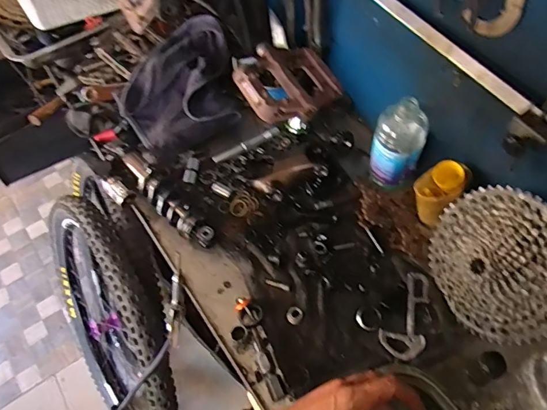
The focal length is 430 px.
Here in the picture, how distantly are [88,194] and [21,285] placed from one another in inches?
20.76

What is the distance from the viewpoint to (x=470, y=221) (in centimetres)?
57.1

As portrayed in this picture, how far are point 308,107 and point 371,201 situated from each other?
263 mm

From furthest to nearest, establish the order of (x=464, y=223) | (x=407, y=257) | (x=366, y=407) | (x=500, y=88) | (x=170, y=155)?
(x=170, y=155), (x=407, y=257), (x=464, y=223), (x=500, y=88), (x=366, y=407)

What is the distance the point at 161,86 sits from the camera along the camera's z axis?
0.787 metres

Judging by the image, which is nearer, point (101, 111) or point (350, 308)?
point (350, 308)

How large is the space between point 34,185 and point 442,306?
1.686 m

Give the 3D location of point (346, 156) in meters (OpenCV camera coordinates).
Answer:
(0.129, -0.085, 0.759)

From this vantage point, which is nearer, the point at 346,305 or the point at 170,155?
the point at 346,305

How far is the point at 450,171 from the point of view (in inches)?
24.19

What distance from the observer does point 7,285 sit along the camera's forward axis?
1590 millimetres

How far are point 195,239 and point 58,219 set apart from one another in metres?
0.698

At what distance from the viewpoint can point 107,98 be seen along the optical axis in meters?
0.811

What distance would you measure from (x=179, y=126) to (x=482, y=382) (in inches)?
24.48

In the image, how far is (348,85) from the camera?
2.616ft

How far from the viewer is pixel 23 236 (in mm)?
1698

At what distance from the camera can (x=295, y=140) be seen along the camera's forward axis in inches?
30.18

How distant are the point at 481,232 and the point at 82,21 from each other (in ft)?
2.608

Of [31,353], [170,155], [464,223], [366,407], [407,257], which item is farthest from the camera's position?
[31,353]

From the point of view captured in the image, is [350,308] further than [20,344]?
No

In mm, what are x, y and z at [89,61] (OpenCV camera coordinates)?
(-352, -276, 854)

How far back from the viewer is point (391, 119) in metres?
0.626

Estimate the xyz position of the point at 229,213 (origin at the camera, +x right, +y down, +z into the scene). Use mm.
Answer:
(-71, 14, 716)
